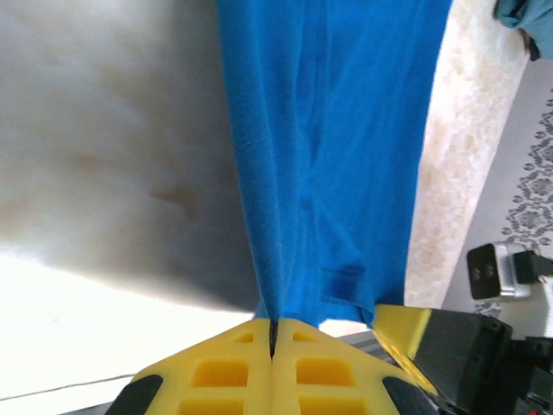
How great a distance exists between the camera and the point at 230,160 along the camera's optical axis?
17.0 centimetres

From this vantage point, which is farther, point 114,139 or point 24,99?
point 114,139

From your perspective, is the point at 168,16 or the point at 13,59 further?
the point at 168,16

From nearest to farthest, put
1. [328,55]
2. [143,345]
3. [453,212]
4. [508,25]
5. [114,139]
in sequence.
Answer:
[114,139]
[143,345]
[328,55]
[508,25]
[453,212]

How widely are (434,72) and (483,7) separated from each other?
0.535ft

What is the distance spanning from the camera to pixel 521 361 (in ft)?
0.72

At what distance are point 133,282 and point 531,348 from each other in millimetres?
232

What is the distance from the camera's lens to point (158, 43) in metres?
0.13

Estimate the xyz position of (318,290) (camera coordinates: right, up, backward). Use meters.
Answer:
(0.028, -0.055, -0.235)

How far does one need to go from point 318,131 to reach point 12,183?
151mm

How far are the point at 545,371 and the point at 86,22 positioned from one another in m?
0.28

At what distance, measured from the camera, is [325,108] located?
0.679 feet

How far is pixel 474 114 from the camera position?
0.45 m

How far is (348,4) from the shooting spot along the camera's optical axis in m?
0.20

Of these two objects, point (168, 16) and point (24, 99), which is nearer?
point (24, 99)

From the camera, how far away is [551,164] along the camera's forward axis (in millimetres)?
604

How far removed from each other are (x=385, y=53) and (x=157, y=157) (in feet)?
0.58

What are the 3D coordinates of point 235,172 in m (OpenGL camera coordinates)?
(-0.020, 0.017, -0.174)

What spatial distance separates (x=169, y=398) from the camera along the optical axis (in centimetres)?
5.8

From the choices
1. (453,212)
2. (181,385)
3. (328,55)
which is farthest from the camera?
(453,212)

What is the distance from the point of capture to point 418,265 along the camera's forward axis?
17.21 inches

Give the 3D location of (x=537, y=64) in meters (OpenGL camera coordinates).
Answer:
(0.472, 0.259, -0.645)

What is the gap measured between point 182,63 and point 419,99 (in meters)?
0.21
